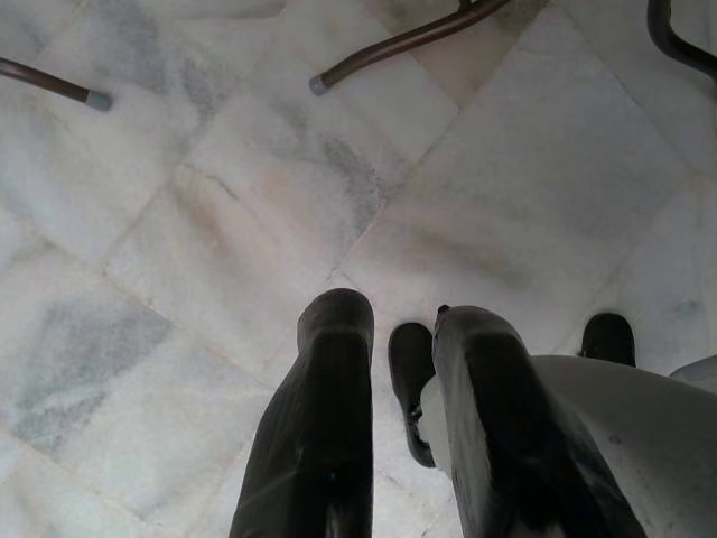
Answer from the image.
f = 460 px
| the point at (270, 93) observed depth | 68.7 cm |
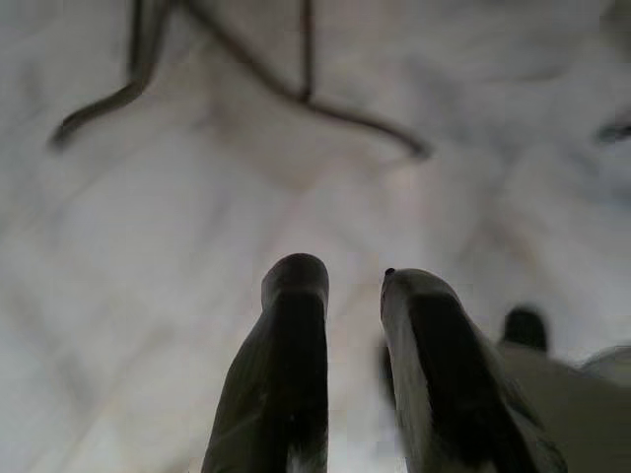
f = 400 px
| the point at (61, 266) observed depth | 75.3 cm |
